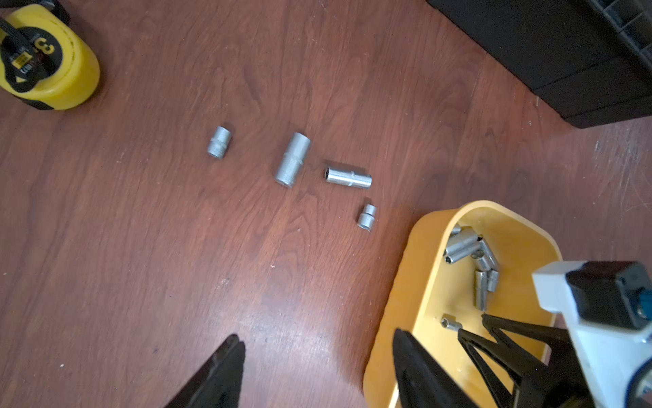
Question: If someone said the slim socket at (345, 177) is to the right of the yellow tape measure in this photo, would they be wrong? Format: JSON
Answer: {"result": "no"}

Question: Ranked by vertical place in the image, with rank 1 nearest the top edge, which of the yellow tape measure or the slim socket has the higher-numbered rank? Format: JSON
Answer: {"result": "the slim socket"}

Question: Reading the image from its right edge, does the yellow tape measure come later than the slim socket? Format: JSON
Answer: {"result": "yes"}

